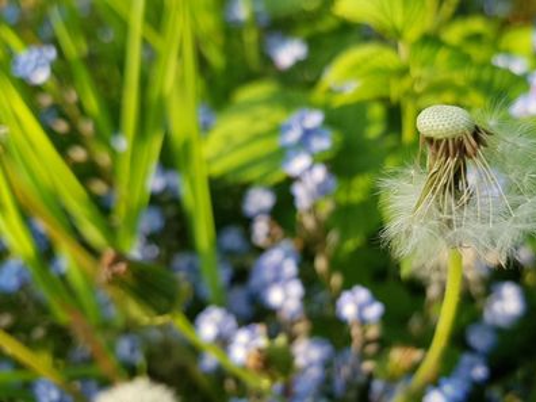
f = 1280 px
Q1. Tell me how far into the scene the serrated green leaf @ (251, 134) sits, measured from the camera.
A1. Roughly 0.382 meters.

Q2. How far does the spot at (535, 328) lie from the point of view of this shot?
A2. Roughly 0.388 meters.

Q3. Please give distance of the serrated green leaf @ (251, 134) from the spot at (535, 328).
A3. Roughly 0.104 meters.

